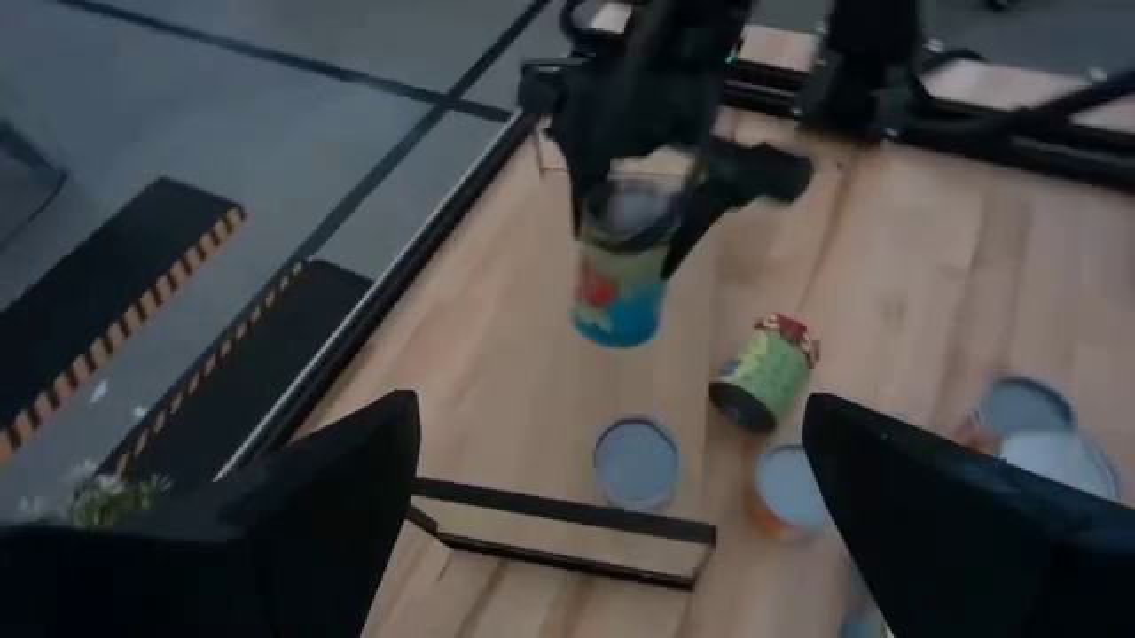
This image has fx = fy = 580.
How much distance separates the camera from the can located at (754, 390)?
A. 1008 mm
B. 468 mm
B

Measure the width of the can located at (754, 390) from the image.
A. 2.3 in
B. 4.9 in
A

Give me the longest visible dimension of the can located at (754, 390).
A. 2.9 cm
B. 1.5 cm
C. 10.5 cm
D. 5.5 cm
C

